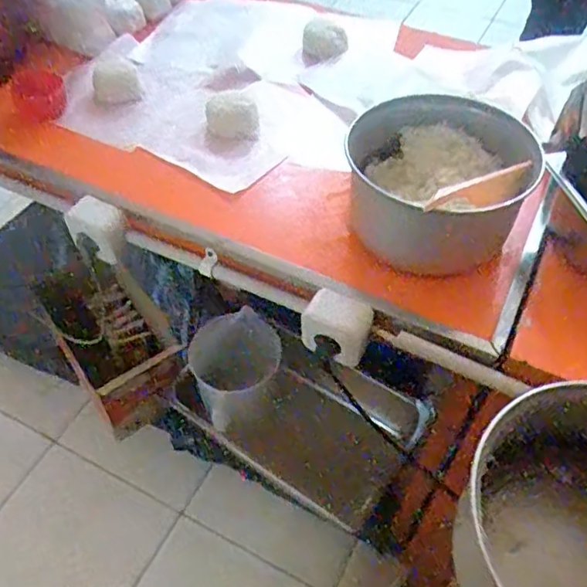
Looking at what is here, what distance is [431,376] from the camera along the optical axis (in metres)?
0.74

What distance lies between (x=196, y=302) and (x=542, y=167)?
1.574ft

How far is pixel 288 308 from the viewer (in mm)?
799

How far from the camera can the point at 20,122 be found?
27.29 inches

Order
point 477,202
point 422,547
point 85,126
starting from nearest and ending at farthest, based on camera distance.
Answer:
point 477,202
point 422,547
point 85,126

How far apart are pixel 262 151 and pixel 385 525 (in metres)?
0.61

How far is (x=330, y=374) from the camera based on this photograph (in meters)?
0.76

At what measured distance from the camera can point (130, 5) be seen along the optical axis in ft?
4.10

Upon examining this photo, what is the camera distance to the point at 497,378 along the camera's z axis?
721mm

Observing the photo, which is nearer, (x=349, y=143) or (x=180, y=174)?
(x=349, y=143)

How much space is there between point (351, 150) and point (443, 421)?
0.37 metres

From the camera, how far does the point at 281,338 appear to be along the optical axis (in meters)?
0.77

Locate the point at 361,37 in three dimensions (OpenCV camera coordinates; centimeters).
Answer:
(13.0, -48.8, 110.7)

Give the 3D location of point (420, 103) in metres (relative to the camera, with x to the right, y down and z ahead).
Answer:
(0.169, -0.253, 0.771)

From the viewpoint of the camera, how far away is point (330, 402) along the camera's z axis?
778mm

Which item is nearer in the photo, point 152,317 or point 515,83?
point 152,317

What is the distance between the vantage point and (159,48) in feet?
3.69

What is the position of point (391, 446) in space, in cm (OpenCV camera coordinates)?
(13.2, 20.6, 78.2)

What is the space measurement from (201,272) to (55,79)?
0.42 metres

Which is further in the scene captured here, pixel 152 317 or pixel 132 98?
pixel 132 98

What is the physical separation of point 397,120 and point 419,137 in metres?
0.04

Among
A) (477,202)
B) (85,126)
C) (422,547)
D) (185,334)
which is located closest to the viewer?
(477,202)

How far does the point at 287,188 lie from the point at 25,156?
0.37m
